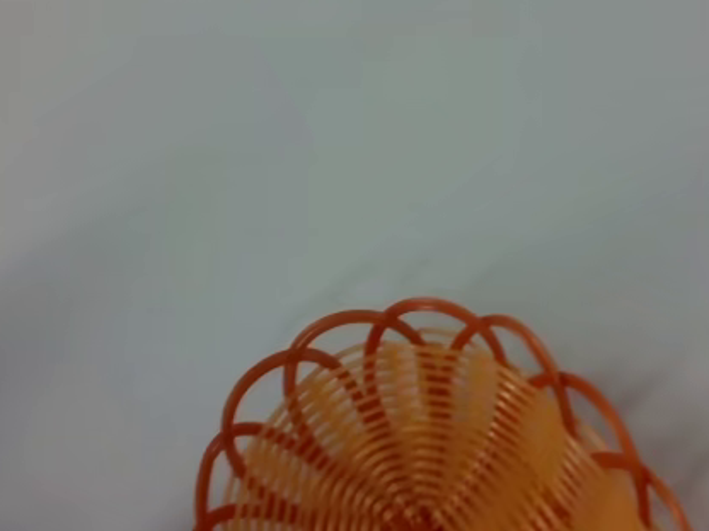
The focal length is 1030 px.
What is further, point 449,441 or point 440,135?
point 440,135

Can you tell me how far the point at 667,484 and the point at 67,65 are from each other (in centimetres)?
33.2

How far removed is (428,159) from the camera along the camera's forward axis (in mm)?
382

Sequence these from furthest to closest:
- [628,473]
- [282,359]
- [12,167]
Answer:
1. [12,167]
2. [282,359]
3. [628,473]

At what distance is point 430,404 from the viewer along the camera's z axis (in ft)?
1.021

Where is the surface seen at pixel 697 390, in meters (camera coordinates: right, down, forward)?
(0.101, 0.037, 0.304)

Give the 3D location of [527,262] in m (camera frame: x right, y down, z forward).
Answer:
(0.058, -0.001, 0.345)

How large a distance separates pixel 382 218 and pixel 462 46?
3.21 inches

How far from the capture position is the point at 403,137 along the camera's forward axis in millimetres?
391

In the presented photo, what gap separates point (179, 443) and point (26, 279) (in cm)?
11.3

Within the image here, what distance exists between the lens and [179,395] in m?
0.369

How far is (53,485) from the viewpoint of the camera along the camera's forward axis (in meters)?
0.368

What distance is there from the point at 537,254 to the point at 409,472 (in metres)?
0.086

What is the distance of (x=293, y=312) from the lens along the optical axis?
36.9cm

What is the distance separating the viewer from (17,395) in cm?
39.4

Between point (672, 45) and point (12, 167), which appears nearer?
point (672, 45)

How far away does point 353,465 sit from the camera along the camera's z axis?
316 mm
